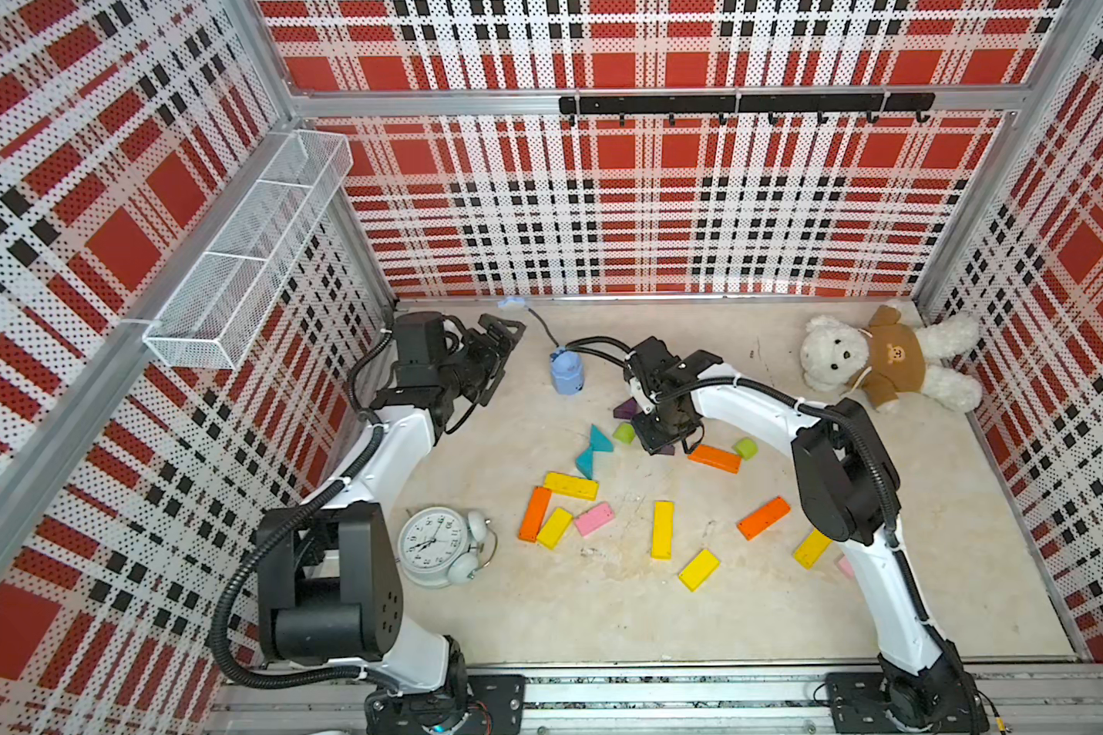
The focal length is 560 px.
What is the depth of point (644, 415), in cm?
90.4
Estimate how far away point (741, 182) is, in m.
1.072
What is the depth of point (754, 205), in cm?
111.8
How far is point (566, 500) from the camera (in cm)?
94.3
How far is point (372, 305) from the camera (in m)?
1.230
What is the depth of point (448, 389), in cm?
69.5
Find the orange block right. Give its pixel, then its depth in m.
(755, 522), 0.908 m
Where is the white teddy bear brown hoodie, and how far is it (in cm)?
(838, 357), 102.9 cm
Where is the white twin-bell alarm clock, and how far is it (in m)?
(443, 548), 0.847 m
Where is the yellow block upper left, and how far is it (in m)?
(581, 488), 0.942 m
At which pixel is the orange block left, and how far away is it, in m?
(539, 502), 0.935 m
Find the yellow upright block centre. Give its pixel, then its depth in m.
(664, 546), 0.882 m
